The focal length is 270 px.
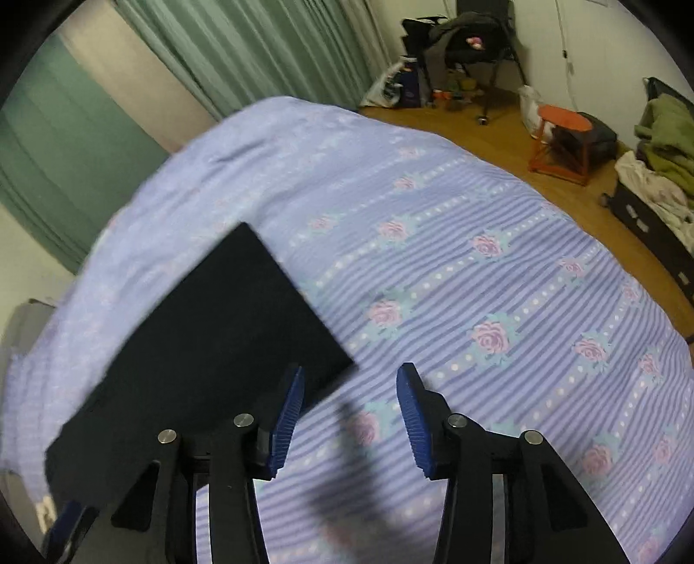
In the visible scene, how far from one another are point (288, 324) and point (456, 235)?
133 millimetres

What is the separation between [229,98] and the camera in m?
1.323

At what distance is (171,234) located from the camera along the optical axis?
0.339 m

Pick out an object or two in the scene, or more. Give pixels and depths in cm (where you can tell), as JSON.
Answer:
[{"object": "orange stool", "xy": [561, 143]}, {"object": "pants", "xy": [216, 329], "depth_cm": 19.7}]

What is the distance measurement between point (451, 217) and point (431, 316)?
87 mm

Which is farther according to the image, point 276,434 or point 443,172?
point 443,172

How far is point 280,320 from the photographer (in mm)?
182

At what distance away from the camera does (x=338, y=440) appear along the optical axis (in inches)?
5.07

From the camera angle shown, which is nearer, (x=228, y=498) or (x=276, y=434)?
(x=228, y=498)

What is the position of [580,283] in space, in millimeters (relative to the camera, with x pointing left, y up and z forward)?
(-151, 10, 129)

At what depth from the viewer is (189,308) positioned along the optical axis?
0.732 feet

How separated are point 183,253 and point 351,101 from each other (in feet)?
6.732

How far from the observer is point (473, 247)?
16.9cm

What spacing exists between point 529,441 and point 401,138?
33.6 centimetres

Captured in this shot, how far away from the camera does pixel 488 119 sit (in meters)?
1.156

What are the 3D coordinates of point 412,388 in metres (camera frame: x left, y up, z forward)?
(-0.022, -0.033, 0.093)

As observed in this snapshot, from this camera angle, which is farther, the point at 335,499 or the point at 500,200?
the point at 500,200

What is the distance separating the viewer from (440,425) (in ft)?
0.240
